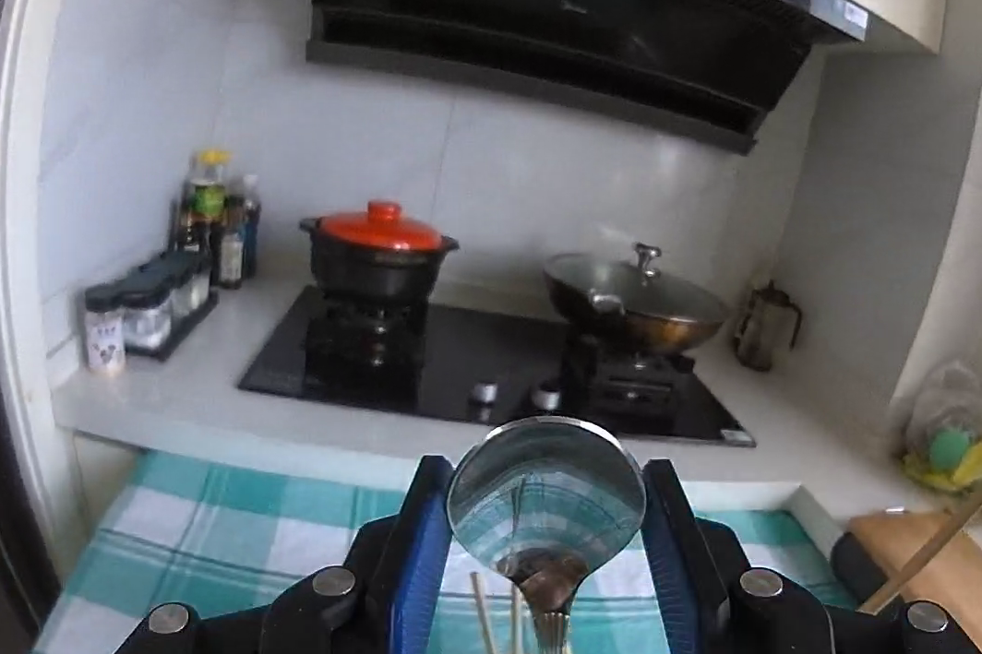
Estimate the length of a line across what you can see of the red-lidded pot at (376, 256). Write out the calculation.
Real size ≈ 16.3 cm
Opposite edges: (371, 201), (396, 306)
Size in pixels = √((396 - 371)² + (306 - 201)²) = 108 px
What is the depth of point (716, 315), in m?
0.883
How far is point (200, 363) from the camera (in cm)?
68.7
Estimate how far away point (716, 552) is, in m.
0.084
